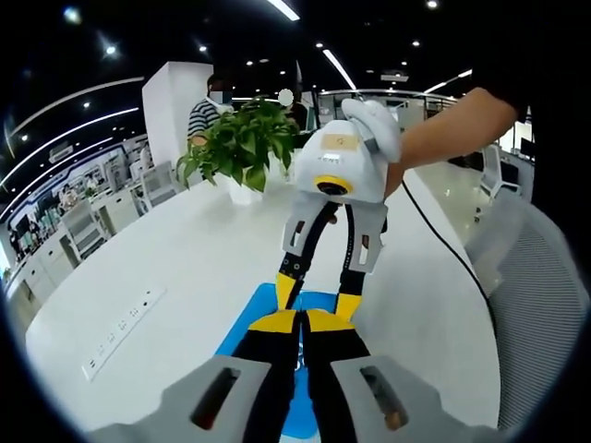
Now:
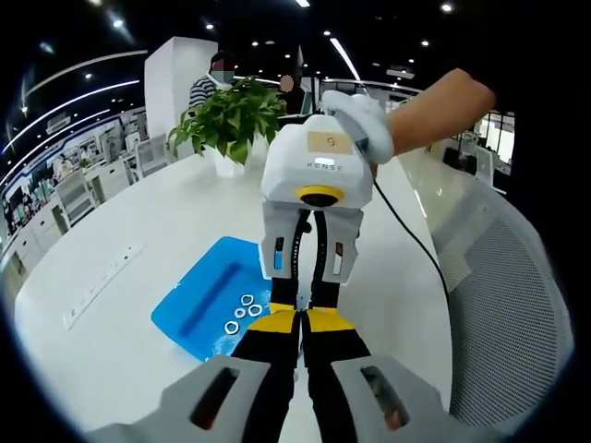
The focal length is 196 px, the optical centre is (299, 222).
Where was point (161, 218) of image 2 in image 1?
[178, 256]
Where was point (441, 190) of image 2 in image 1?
[449, 190]
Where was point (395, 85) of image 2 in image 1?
[391, 90]
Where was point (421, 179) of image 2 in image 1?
[429, 180]
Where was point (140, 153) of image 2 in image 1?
[146, 181]
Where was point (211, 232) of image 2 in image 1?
[236, 269]
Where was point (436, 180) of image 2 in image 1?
[443, 180]
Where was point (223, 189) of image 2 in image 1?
[241, 220]
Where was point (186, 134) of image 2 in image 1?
[196, 162]
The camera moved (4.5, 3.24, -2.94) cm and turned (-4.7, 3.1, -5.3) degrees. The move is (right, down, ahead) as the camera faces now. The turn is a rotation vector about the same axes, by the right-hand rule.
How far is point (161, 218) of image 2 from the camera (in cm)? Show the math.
Same point in image 1: (178, 256)
Lens distortion: too large to triangulate
Estimated depth ~ 42.5 cm
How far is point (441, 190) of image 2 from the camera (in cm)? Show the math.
Same point in image 1: (449, 190)
Lens distortion: too large to triangulate
Estimated depth ~ 264.8 cm
